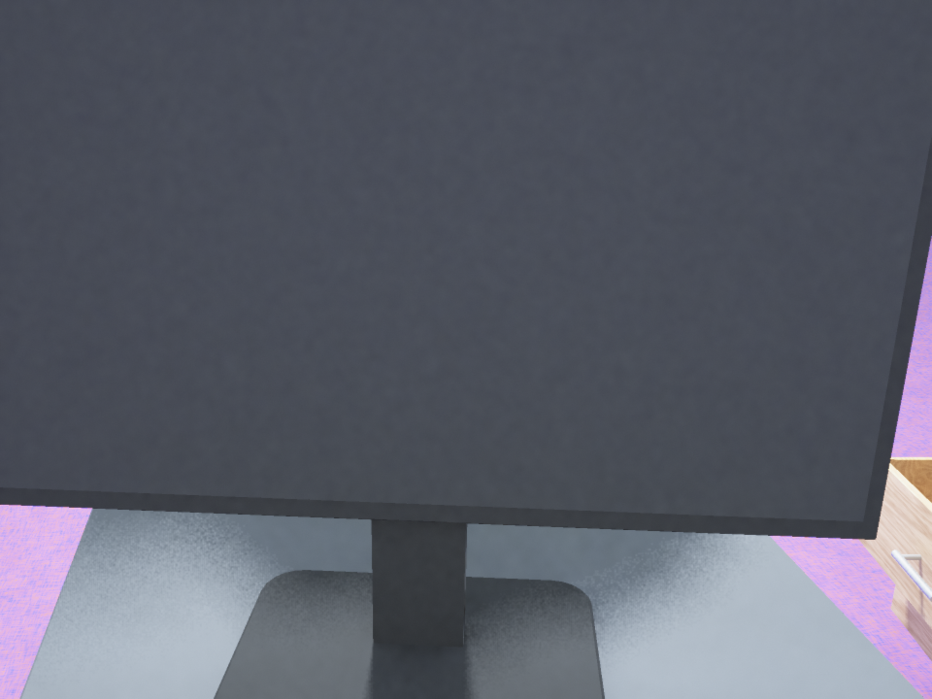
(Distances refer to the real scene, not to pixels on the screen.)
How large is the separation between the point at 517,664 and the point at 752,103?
34.0 cm

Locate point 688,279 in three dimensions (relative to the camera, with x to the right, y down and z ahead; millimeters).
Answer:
(114, -36, 484)

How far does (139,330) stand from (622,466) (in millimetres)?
272

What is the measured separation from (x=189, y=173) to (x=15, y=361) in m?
0.148

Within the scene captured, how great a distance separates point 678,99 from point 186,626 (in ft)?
1.430

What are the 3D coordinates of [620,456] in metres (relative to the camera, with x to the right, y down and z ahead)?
(0.085, 0.059, 0.518)

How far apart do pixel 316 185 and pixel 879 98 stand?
0.277 metres

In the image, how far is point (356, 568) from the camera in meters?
0.673

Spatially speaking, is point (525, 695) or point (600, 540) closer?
point (525, 695)

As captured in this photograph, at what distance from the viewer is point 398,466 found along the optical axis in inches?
20.71

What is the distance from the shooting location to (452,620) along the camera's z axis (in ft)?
1.867

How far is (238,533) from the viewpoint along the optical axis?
71.6cm

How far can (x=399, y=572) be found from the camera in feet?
1.836

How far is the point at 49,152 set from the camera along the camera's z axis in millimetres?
478

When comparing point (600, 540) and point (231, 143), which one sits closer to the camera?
point (231, 143)

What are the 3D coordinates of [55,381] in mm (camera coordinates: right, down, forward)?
(-225, 17, 519)

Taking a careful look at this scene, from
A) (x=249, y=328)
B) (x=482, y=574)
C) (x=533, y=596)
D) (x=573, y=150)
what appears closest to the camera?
(x=573, y=150)

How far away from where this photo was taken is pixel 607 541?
2.349 feet

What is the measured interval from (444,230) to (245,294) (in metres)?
0.111

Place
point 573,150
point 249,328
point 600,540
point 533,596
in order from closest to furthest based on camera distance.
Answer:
point 573,150 → point 249,328 → point 533,596 → point 600,540

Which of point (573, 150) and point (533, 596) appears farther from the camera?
point (533, 596)

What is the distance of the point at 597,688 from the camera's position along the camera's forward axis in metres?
0.541

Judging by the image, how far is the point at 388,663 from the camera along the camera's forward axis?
0.558 meters
